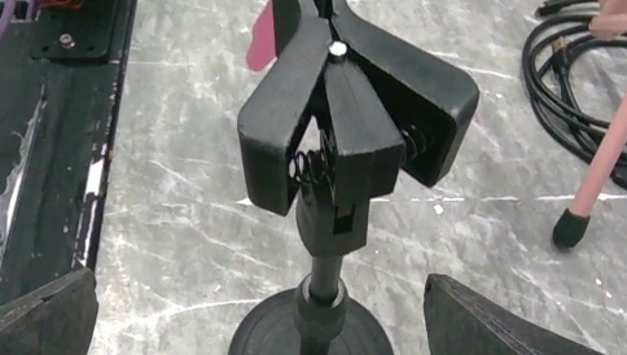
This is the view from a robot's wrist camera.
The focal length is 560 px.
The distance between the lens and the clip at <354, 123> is 0.12 metres.
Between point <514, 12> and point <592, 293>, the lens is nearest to point <592, 293>.
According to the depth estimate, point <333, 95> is 0.12 metres from the camera.
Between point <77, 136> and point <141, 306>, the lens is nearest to point <141, 306>.
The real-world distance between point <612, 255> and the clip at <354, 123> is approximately 0.37 metres.
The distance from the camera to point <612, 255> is 0.42 metres.
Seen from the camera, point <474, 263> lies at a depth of 0.41 metres.
